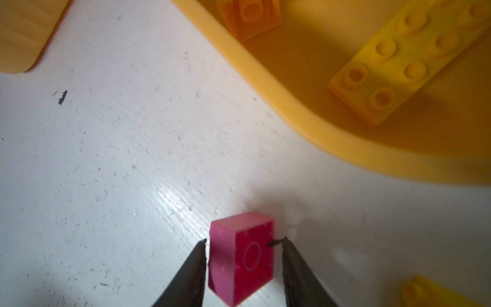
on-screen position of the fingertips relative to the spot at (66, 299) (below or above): above
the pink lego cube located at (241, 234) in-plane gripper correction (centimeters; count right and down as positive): (0, -2)
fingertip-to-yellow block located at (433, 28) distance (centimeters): 14
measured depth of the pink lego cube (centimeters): 8
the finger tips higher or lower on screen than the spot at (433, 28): lower
